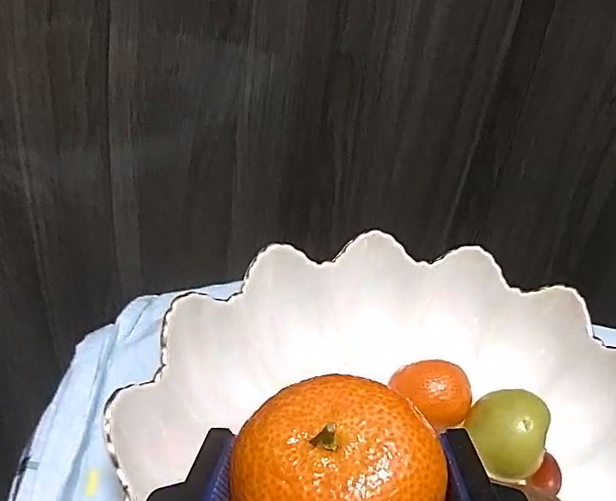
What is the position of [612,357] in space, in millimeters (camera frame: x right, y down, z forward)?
(174, 58, 263)

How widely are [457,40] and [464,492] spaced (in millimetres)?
503

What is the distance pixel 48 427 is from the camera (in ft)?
0.787

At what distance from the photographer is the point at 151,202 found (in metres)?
0.397

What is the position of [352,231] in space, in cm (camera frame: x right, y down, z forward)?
(4.8, -2.1, 57.1)

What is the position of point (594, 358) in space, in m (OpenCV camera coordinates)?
(0.165, 0.059, 0.269)

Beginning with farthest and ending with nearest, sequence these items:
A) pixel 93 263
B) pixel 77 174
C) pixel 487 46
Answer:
pixel 487 46
pixel 93 263
pixel 77 174

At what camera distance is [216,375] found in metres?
0.236

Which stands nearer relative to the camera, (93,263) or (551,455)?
(551,455)

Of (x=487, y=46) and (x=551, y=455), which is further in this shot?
(x=487, y=46)

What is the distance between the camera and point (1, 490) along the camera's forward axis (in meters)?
0.440

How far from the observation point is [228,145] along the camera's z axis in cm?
41.3

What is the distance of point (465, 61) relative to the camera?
525mm

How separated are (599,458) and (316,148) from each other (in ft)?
1.119

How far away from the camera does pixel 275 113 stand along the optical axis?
0.422 m

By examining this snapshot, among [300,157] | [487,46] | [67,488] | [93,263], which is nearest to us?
[67,488]

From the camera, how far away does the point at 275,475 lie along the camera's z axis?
0.090 meters

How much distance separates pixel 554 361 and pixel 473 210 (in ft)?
1.291

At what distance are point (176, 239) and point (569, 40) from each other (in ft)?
1.452

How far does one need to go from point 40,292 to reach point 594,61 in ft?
1.826

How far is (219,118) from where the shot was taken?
15.51 inches

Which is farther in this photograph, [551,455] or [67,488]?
[551,455]

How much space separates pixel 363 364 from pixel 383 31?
30.0cm
